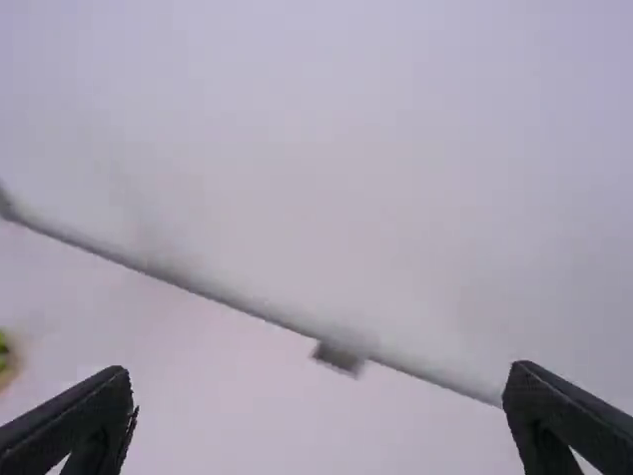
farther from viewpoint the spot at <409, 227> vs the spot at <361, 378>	The spot at <361, 378>
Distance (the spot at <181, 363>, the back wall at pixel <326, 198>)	289 mm
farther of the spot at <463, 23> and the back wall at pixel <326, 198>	The back wall at pixel <326, 198>
